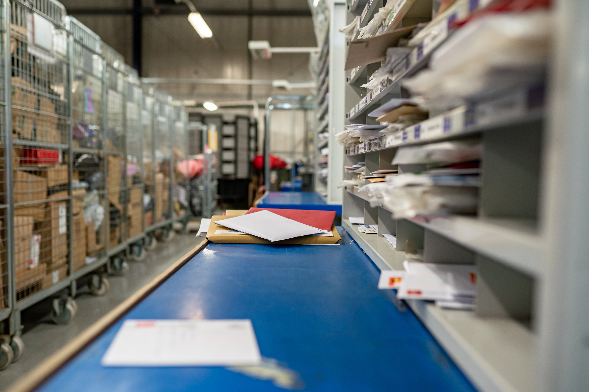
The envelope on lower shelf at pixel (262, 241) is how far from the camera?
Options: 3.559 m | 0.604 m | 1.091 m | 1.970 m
1.091 m
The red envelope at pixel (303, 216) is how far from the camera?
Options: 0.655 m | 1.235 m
1.235 m
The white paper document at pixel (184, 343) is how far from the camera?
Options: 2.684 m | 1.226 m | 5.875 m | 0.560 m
0.560 m
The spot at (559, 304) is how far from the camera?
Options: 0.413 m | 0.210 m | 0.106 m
0.413 m
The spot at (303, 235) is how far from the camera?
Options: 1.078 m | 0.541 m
1.078 m
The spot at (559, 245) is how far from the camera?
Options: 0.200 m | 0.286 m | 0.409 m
0.409 m
